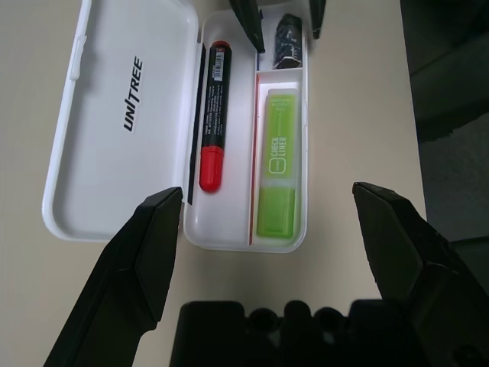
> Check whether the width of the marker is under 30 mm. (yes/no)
yes
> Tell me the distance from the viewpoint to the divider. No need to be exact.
232 mm
